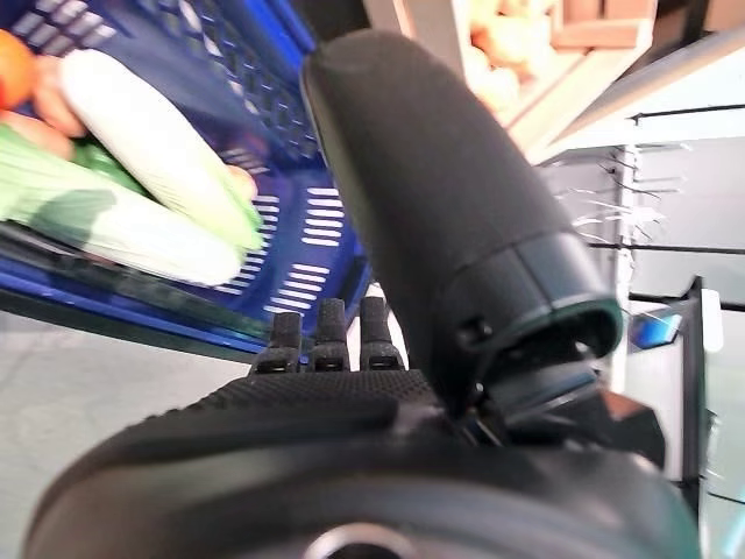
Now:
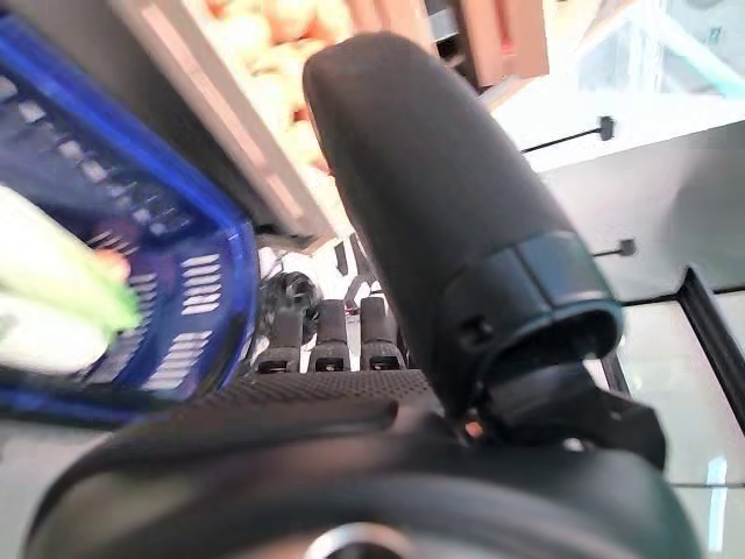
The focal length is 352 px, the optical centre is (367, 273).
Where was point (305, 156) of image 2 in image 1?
hidden
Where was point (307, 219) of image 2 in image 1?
hidden
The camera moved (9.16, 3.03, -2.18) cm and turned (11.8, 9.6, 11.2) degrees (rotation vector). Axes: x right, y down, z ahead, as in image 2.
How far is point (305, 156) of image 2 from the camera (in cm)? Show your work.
In image 1: hidden, so can't triangulate
Estimated depth ≈ 49.2 cm
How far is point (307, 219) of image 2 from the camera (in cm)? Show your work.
In image 1: hidden, so can't triangulate
Estimated depth ≈ 54.1 cm
